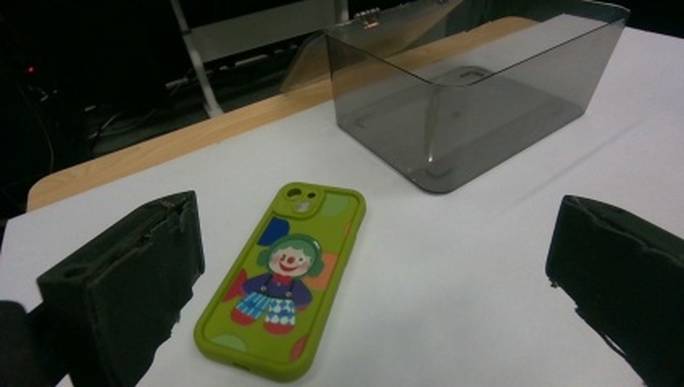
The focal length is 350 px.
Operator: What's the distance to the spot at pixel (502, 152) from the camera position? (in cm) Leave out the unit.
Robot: 30.4
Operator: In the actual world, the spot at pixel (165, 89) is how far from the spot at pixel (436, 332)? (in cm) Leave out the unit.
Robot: 154.1
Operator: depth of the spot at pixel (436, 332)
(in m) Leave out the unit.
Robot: 0.207
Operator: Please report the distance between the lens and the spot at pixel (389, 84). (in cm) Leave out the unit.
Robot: 26.8
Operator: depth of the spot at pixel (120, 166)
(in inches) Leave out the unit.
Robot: 15.4
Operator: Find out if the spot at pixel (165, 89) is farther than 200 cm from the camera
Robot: no
